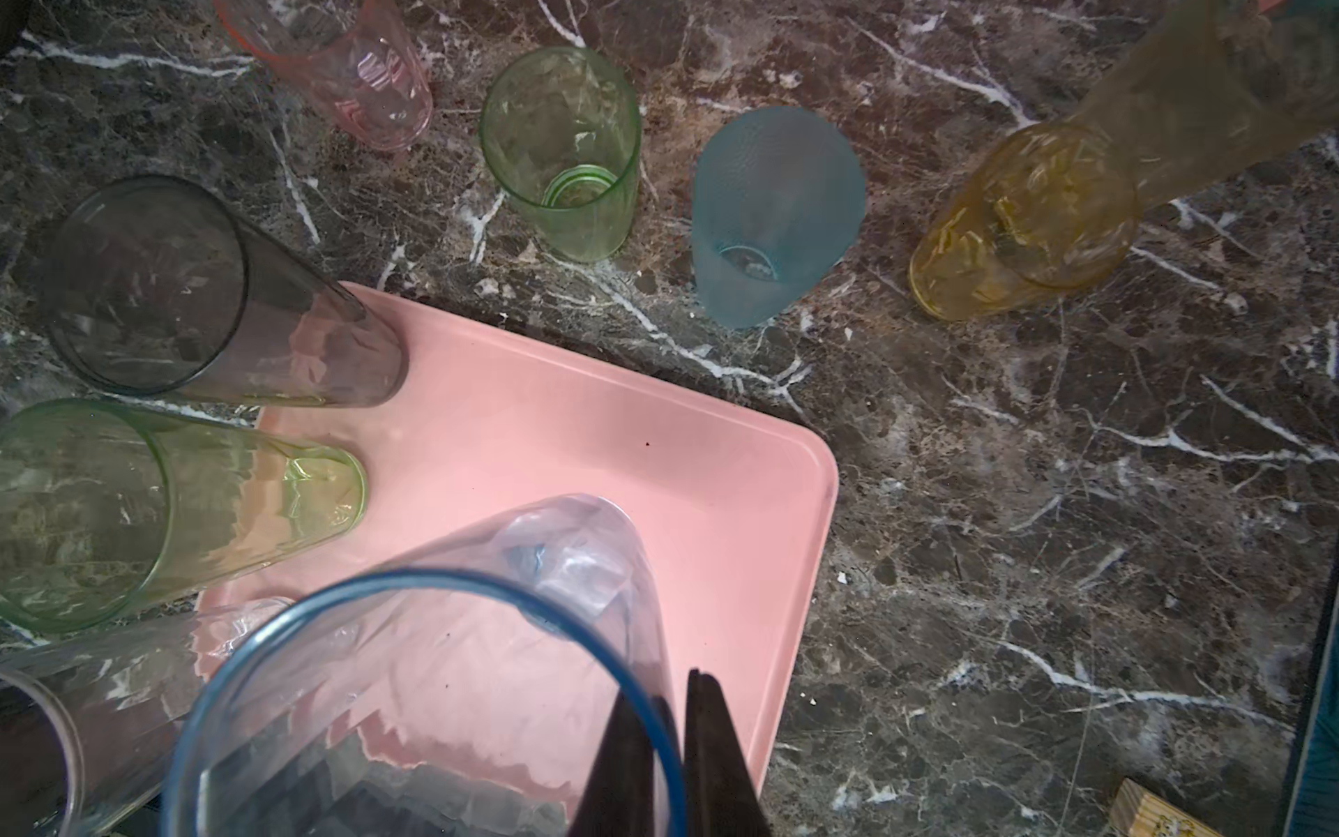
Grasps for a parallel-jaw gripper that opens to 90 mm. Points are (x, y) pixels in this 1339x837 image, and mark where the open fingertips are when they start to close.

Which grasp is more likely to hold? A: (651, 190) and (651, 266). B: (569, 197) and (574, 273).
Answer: B

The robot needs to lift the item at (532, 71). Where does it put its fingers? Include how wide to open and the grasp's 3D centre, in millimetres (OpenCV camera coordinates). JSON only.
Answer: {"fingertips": [[500, 218], [653, 190]], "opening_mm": 90, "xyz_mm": [-50, -124, 272]}

